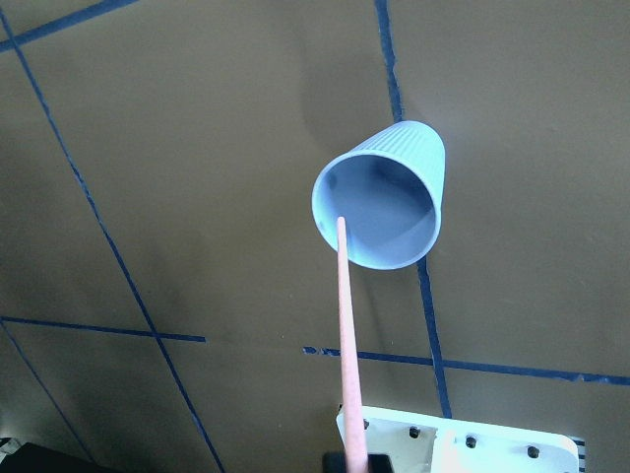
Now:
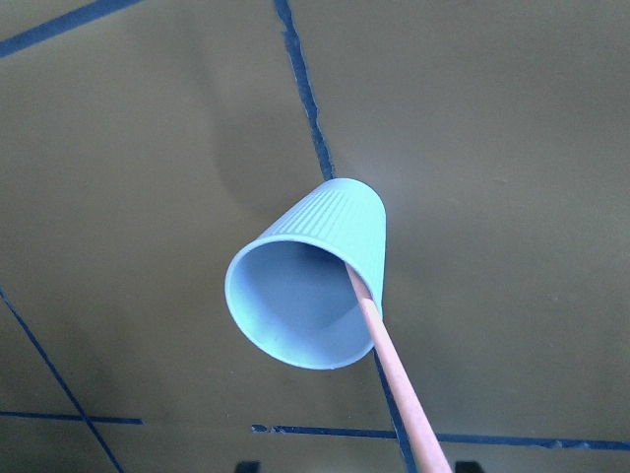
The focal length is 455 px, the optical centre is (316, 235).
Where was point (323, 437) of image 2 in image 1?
[366, 361]
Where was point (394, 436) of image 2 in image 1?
[431, 363]
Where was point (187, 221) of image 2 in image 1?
[268, 155]
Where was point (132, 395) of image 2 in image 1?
[200, 314]
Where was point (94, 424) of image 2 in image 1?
[163, 340]
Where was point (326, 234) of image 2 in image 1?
[401, 153]
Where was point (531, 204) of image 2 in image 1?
[575, 151]
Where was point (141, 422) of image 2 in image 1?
[204, 340]
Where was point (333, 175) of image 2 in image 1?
[402, 118]
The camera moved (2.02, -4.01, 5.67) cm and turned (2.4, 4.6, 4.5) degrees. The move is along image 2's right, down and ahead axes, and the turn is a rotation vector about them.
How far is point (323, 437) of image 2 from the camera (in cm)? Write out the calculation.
In image 1: (366, 361)
Lens distortion: small
With the camera's turn undone = (366, 361) rotated by (-2.4, -4.6, -4.5) degrees = (340, 378)
Parallax in y = 378 - 437 = -59 px
Pixels from centre = 378 - 235 = 143 px
Depth = (focal length * move down - pixels from centre * move ahead) / parallax = (455 * (-4.01) - 143 * 5.67) / (-59) = (-1824.55 - 810.81) / (-59) = -2635.36 / (-59) = 44.7 cm
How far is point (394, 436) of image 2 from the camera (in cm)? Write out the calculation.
In image 1: (431, 363)
Lens distortion: small
With the camera's turn undone = (431, 363) rotated by (-2.4, -4.6, -4.5) degrees = (404, 373)
Parallax in y = 373 - 436 = -63 px
Pixels from centre = 373 - 235 = 138 px
Depth = (focal length * move down - pixels from centre * move ahead) / parallax = (455 * (-4.01) - 138 * 5.67) / (-63) = (-1824.55 - 782.46) / (-63) = -2607.01 / (-63) = 41.4 cm
